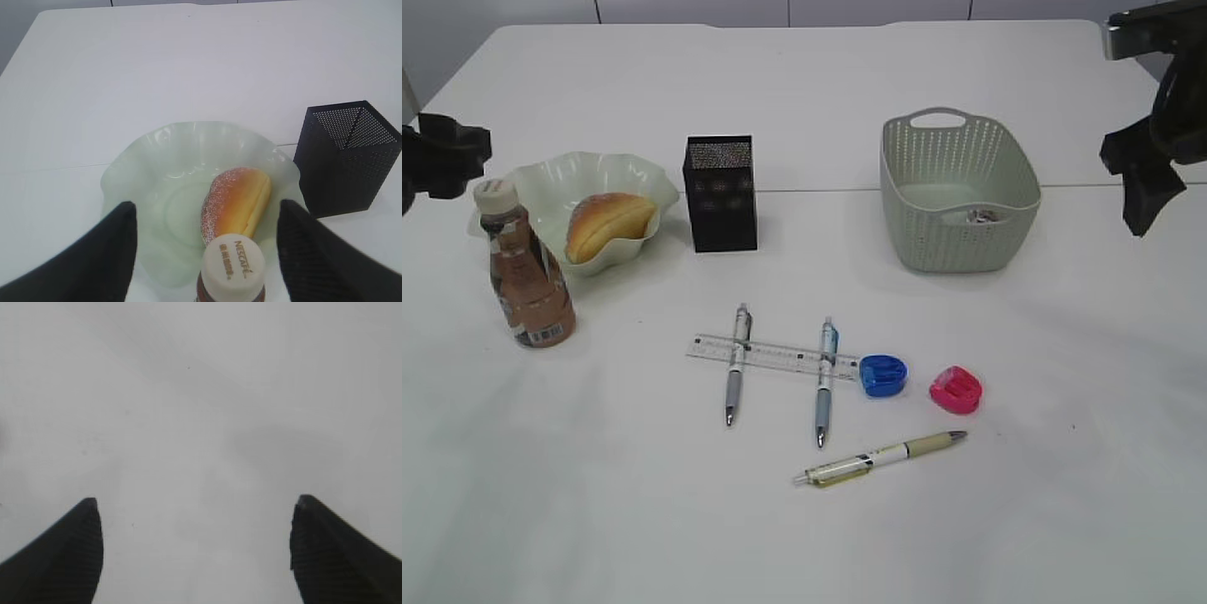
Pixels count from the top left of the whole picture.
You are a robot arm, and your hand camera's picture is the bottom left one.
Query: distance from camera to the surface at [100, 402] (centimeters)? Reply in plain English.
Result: The surface at [100, 402] appears at a camera distance of 27.8 cm.
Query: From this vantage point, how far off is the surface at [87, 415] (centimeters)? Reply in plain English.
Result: The surface at [87, 415] appears at a camera distance of 27.8 cm.
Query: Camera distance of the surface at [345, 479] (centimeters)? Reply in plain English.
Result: The depth of the surface at [345, 479] is 32.8 cm.
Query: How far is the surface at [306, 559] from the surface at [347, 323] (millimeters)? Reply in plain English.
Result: Between the surface at [306, 559] and the surface at [347, 323], the distance is 248 mm.
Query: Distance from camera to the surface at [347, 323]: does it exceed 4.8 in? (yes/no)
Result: yes
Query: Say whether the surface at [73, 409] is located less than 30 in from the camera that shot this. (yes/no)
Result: yes
